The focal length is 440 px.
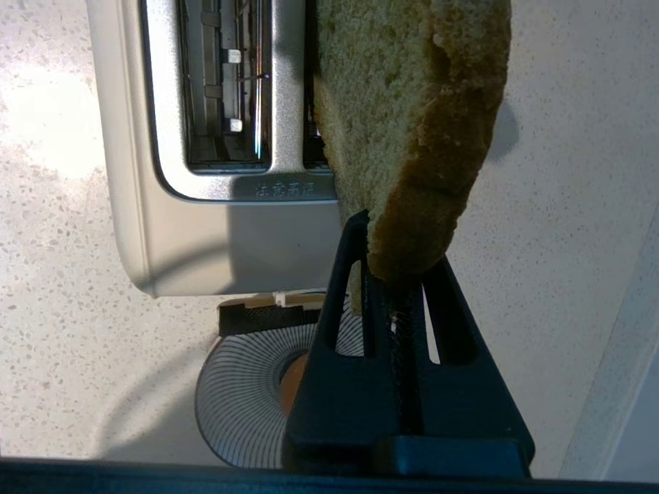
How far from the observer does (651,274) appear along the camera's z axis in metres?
0.463

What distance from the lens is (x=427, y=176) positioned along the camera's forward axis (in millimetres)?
72

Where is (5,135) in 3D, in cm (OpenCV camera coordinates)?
(-19.9, -6.9, 27.6)

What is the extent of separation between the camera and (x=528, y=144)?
385 mm

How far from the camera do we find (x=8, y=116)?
0.895 feet

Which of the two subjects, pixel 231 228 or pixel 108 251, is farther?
pixel 108 251

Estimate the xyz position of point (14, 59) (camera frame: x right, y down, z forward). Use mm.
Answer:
(-185, -111, 264)

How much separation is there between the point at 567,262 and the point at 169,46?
0.430m

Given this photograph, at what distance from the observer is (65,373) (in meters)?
0.338

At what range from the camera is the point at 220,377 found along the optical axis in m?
0.360

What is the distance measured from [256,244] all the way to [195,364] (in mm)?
232

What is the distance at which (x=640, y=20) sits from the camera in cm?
37.5

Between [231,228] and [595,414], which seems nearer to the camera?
[231,228]

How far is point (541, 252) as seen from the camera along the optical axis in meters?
0.431

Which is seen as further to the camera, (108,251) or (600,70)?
(600,70)

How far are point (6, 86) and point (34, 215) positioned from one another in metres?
0.080

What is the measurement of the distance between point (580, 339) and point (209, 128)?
0.488 meters

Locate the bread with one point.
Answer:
(407, 116)
